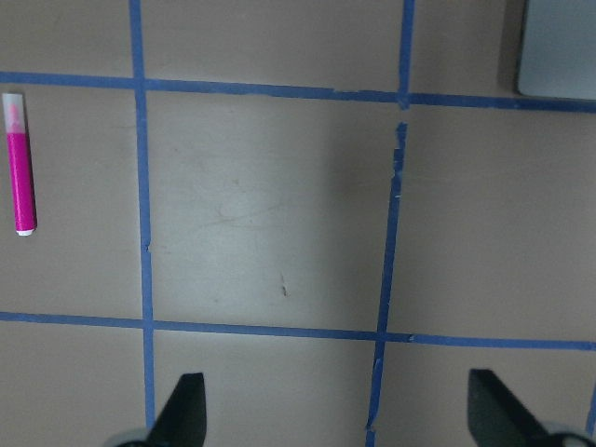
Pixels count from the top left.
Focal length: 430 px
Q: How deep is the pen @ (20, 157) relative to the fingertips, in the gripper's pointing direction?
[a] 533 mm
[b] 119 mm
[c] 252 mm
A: [c] 252 mm
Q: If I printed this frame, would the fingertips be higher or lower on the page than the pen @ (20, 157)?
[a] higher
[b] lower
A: [b] lower
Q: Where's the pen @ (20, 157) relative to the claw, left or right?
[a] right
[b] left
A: [b] left
